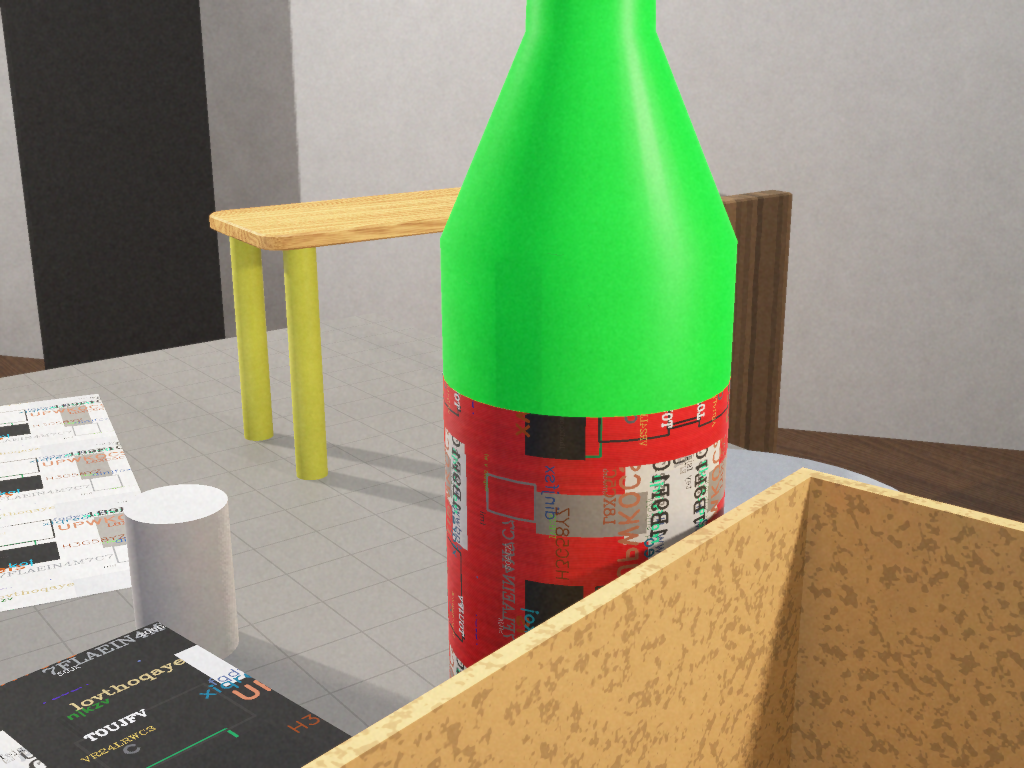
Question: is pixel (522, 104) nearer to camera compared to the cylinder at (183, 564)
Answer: yes

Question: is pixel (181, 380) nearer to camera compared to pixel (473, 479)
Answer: no

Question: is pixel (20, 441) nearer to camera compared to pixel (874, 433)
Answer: yes

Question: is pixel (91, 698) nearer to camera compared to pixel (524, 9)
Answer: yes

